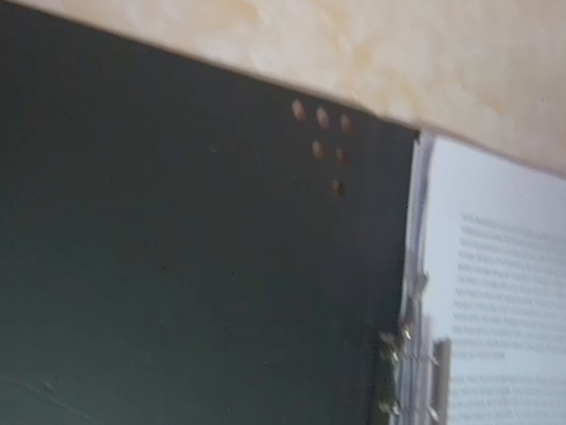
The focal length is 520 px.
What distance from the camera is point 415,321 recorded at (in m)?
0.323

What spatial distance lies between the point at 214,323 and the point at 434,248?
152 millimetres

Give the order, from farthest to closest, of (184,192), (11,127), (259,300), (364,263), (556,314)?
(556,314) > (364,263) > (259,300) > (184,192) > (11,127)

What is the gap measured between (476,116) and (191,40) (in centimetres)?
20.3

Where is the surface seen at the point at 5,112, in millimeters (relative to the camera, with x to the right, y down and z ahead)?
(-98, -33, 166)

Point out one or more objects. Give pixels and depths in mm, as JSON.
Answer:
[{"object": "clip", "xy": [416, 374], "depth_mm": 322}, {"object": "folder", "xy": [78, 270], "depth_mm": 188}]

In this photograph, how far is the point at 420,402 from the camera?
32.4 centimetres

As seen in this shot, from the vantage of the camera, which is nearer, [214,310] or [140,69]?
[140,69]

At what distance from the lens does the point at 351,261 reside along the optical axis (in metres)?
0.289

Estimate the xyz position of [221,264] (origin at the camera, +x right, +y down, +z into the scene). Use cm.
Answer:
(-2.9, 2.1, 23.3)

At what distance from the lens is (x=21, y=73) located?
169 millimetres

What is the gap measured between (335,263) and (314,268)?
0.014 metres

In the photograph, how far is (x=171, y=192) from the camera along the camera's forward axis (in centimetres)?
21.5

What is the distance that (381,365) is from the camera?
0.995 ft

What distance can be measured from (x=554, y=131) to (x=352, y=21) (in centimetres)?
19.3

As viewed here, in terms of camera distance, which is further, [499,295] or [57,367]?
[499,295]

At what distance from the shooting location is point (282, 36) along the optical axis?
0.254 m

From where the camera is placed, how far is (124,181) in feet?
0.655
